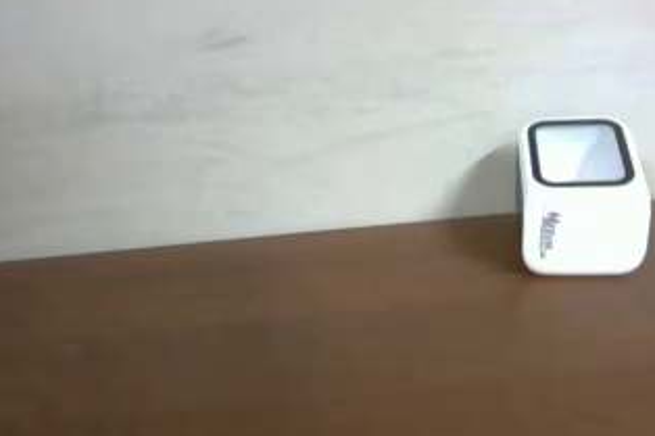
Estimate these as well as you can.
From the image, the width of the white scanner is estimated at 0.09 m.
The camera's distance to the white scanner comes out to 0.49 m.
